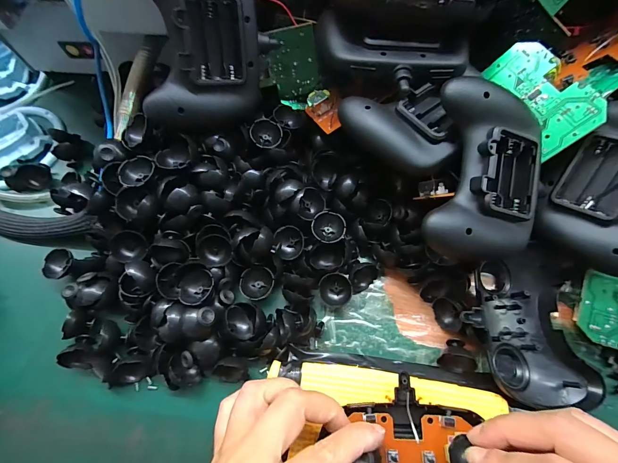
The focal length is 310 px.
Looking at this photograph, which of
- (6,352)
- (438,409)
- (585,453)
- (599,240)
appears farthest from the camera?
(6,352)

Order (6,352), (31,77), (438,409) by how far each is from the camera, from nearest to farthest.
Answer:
(438,409)
(6,352)
(31,77)

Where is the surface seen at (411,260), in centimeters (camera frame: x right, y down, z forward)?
(8.8, 2.5, 27.0)

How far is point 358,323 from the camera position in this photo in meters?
0.258

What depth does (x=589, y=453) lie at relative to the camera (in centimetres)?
14.0

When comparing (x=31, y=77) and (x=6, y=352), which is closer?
(x=6, y=352)

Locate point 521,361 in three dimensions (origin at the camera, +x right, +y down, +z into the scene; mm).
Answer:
(165, 101, 245)

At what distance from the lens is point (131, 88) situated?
10.47 inches

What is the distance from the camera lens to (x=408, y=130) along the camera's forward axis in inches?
8.85

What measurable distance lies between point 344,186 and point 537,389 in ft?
0.695

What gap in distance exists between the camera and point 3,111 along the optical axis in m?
0.332

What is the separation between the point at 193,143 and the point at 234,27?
0.090 meters

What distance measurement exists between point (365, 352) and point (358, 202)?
0.124 metres

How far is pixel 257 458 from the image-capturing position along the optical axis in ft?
0.504

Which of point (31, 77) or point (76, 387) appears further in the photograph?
point (31, 77)

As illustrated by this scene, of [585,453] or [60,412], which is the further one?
[60,412]

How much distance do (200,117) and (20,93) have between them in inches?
11.25

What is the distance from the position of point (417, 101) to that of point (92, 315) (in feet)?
1.001

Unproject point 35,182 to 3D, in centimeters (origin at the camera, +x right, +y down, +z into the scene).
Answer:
(-27.3, -4.9, 31.4)

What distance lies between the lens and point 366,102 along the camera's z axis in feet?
0.766

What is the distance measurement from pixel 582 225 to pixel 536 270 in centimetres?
4.8

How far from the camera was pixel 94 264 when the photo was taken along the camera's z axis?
0.868 ft

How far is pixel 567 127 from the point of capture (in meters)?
0.232
